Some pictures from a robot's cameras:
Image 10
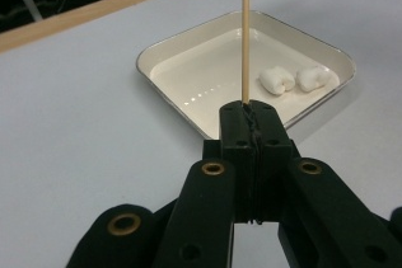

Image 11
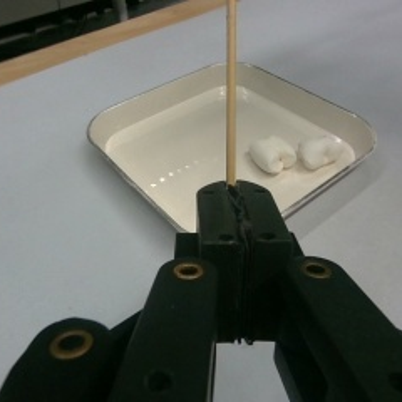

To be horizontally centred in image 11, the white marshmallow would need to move left.
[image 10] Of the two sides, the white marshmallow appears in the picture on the right.
